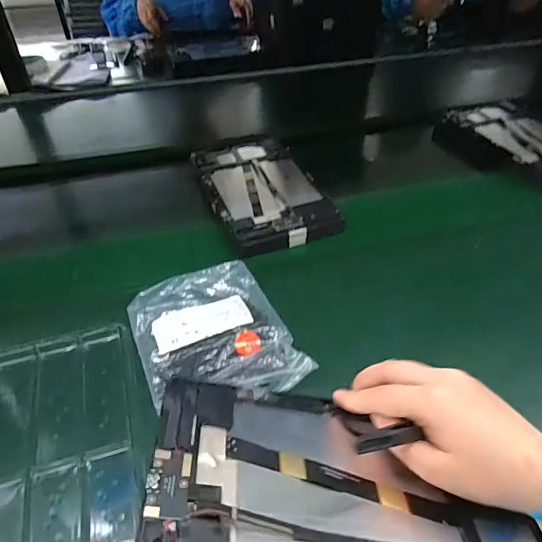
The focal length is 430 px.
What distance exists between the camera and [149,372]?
41.8 cm

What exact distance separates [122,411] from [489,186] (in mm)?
591

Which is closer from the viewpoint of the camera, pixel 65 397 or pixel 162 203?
pixel 65 397

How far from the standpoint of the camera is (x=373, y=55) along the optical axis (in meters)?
1.02

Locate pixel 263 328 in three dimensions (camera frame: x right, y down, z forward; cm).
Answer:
(-0.7, 5.9, 44.7)

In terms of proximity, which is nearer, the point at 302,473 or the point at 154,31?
the point at 302,473

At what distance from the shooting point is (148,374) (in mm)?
417

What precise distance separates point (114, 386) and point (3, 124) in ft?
3.96

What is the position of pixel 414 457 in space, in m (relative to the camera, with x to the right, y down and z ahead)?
(0.085, 0.110, 0.256)

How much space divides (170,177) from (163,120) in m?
0.44

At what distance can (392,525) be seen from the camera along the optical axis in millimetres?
244

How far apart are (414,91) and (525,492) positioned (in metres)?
1.64

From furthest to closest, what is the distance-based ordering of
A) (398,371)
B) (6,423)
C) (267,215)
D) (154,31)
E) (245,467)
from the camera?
1. (154,31)
2. (267,215)
3. (6,423)
4. (398,371)
5. (245,467)

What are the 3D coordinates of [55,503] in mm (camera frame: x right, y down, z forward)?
(-170, 183, 343)

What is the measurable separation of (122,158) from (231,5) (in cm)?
50.8

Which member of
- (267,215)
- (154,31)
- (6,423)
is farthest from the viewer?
(154,31)

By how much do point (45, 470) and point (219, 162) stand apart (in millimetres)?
468

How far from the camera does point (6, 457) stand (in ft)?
1.19

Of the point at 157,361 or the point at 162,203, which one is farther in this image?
the point at 162,203

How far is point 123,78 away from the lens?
101.9cm

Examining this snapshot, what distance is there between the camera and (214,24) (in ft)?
3.89

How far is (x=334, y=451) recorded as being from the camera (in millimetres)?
272

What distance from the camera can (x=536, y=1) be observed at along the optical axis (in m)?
1.21
